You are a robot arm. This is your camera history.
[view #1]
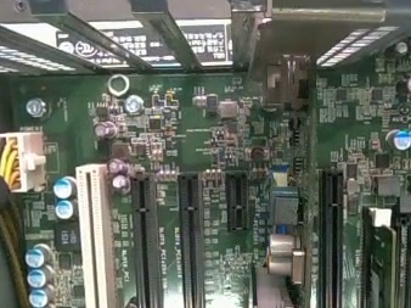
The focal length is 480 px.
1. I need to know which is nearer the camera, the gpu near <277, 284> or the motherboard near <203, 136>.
the gpu
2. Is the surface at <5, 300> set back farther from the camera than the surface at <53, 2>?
yes
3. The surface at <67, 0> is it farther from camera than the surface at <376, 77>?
no
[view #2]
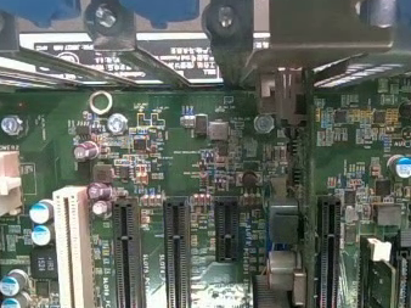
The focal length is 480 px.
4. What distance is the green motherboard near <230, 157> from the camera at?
roughly 0.20 m
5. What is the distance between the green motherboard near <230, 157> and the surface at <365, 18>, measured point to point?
roughly 0.12 m
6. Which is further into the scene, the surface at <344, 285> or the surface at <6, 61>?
the surface at <344, 285>
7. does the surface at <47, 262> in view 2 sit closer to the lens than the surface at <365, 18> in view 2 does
no
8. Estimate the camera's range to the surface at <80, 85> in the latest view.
roughly 0.19 m
